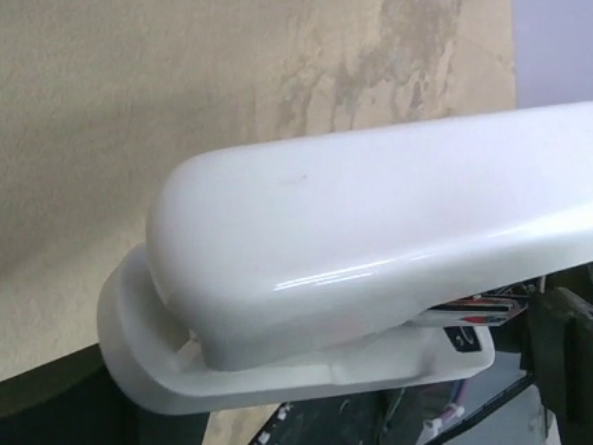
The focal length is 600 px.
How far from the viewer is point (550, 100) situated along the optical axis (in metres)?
0.600

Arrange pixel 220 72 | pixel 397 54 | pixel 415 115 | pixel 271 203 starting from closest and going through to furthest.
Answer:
pixel 271 203 → pixel 220 72 → pixel 397 54 → pixel 415 115

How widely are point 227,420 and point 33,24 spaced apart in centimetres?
16.0

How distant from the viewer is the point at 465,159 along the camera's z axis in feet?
0.301

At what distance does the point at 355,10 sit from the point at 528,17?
0.350m

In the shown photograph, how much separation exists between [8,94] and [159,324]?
105mm

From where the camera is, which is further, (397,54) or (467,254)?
(397,54)

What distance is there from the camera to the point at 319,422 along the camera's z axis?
0.998 feet

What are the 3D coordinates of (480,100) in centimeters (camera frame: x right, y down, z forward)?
(16.3, -10.9, 50.8)

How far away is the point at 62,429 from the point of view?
8.6cm

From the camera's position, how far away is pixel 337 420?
316 mm

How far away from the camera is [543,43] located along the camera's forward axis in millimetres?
579

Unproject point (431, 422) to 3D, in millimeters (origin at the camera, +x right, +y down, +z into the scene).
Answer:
(97, 143, 419)

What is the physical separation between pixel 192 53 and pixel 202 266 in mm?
158

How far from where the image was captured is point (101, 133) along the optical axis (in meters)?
0.193

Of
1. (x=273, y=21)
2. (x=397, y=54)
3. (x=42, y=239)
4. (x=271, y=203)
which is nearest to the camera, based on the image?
(x=271, y=203)

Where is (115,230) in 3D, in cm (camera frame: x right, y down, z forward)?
(-5.5, 0.2, 20.0)

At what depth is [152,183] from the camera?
0.689ft

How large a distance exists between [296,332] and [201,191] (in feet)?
0.075

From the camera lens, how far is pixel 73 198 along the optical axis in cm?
18.7

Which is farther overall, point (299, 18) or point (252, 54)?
point (299, 18)

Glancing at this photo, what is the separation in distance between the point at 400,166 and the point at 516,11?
1.893ft

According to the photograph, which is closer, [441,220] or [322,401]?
[441,220]
